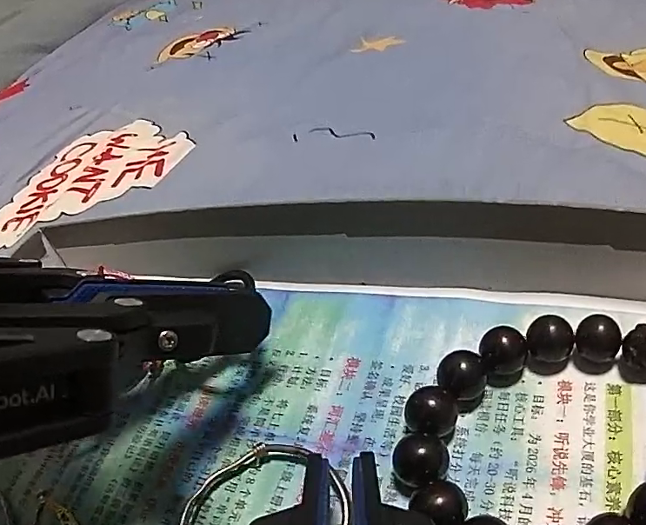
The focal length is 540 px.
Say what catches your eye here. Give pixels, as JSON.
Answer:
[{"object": "thin silver bangle", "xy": [218, 478]}, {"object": "dark bead bracelet", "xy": [551, 442]}]

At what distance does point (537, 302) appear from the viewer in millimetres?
163

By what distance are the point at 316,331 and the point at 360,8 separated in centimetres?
50.9

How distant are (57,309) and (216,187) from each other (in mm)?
195

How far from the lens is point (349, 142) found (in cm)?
29.5

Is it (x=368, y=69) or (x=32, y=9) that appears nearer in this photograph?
(x=368, y=69)

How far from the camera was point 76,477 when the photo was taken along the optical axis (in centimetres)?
15.3

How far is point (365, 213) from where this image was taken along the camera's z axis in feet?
0.587

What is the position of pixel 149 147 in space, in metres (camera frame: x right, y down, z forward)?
(-0.122, -0.084, 0.361)

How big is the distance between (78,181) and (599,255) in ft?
1.061

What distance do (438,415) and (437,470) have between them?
0.053 ft

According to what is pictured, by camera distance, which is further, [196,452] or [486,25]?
[486,25]

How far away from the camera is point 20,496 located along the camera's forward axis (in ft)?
0.496

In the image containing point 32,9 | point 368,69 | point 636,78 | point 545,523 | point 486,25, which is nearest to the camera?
point 545,523

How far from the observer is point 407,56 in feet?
1.330

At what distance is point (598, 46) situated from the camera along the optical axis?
1.232 feet

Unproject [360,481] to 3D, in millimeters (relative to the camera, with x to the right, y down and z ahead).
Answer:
(8, 46, 107)

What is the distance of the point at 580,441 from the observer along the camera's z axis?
0.124m
